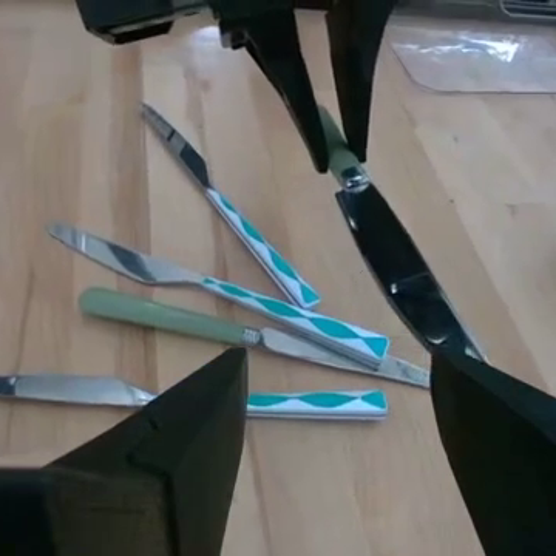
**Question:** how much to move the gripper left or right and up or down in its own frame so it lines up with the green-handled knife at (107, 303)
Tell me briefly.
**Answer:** Move 113 mm to the left and 55 mm down.

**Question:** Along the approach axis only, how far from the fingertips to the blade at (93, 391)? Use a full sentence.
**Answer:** The remaining forward travel before the fingers are even with the blade at (93, 391) is 123 mm.

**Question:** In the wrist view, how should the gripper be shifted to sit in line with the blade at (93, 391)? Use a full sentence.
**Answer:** The horizontal and vertical correction to target the blade at (93, 391) is 111 mm to the left and 87 mm down.

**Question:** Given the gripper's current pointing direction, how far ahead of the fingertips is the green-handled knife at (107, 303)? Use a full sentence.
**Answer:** The forward offset of the green-handled knife at (107, 303) from the gripper's fingertips along the approach axis is 161 mm.

